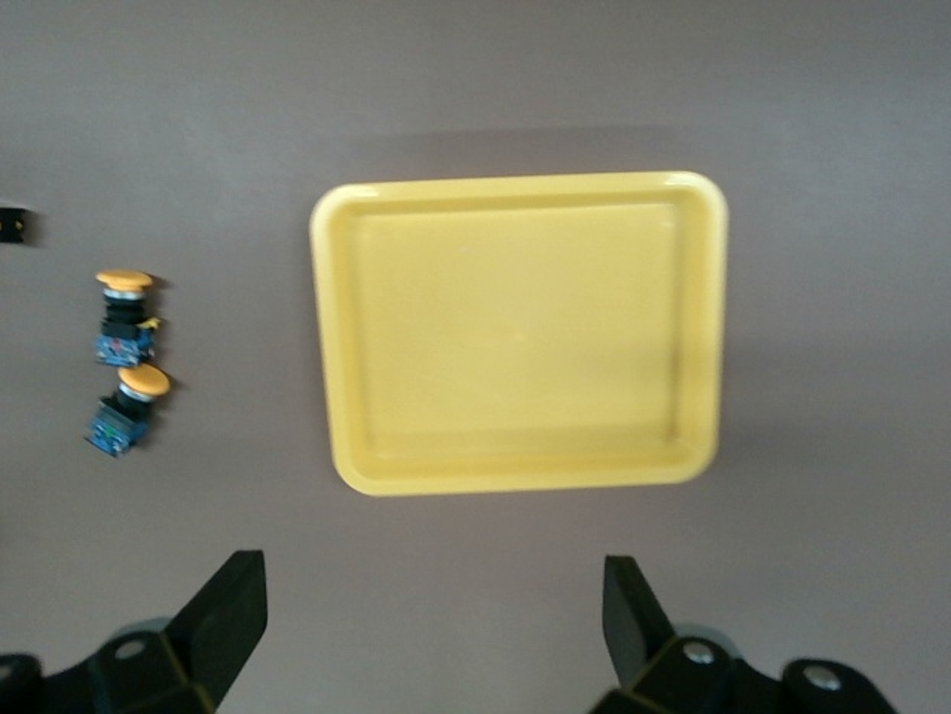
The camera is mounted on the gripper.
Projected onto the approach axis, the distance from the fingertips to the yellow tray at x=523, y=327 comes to 0.349 meters.
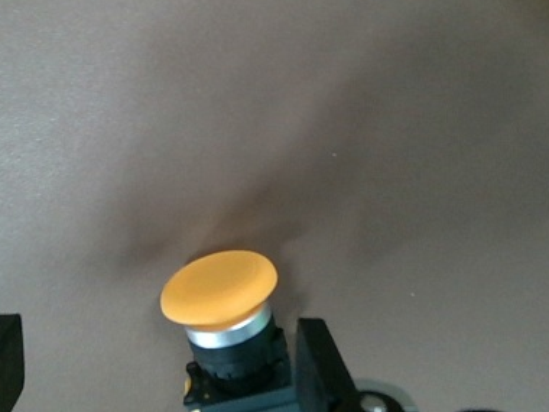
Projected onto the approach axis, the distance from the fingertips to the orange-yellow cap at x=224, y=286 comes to 0.013 meters.
